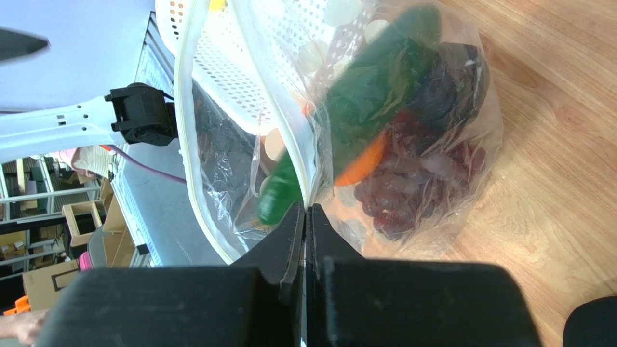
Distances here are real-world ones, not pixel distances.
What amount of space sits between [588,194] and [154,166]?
30.73 inches

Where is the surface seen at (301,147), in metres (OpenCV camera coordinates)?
(-0.001, -0.011, 0.133)

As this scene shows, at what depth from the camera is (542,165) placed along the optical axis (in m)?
0.248

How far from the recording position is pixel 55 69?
0.659m

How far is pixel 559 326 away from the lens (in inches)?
9.90

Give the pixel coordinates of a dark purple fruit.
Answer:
(449, 80)

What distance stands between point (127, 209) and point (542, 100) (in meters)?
0.999

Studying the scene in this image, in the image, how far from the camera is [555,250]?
248 millimetres

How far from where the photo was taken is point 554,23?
234 millimetres

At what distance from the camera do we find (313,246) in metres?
0.091

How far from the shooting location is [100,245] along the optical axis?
129.7 cm

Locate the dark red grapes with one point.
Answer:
(412, 195)

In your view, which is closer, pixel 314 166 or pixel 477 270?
pixel 477 270

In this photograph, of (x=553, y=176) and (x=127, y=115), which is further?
(x=127, y=115)

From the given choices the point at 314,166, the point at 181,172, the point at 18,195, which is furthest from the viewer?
the point at 18,195

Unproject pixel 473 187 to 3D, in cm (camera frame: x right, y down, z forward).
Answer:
(15.1, 1.4, 27.7)

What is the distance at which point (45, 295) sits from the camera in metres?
3.074

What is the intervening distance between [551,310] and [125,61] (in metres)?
0.881

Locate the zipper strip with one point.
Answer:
(182, 109)

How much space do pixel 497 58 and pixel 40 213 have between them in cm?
514.2
